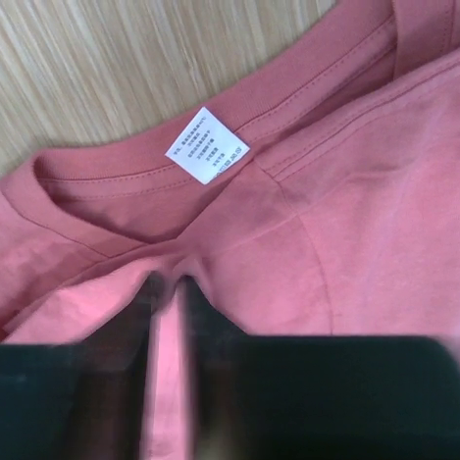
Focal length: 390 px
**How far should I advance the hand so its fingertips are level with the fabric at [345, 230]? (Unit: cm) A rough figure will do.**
4 cm

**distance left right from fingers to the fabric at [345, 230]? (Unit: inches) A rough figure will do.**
3 in to the right

